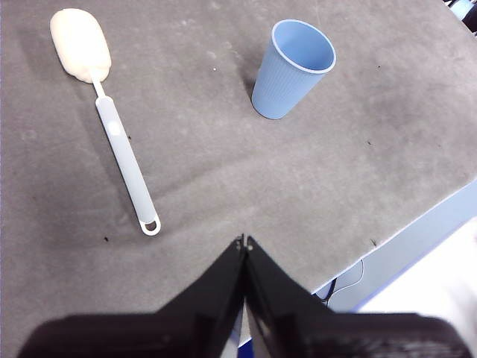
Query: Is the blue ribbed cup at (300, 55)'s width under 14 centimetres? Answer in JSON.
Result: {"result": true}
Query: How wide is the grey handle at (139, 195) where the fingers would close on it? [cm] Answer in JSON.
Result: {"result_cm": 1.9}
Query: Find the bigger object: the grey handle at (139, 195) or the blue ribbed cup at (300, 55). Answer in JSON.
Result: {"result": "grey handle"}
Query: Which of the two, the blue ribbed cup at (300, 55) or the grey handle at (139, 195), is further from the camera? Answer in JSON.
Result: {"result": "blue ribbed cup"}
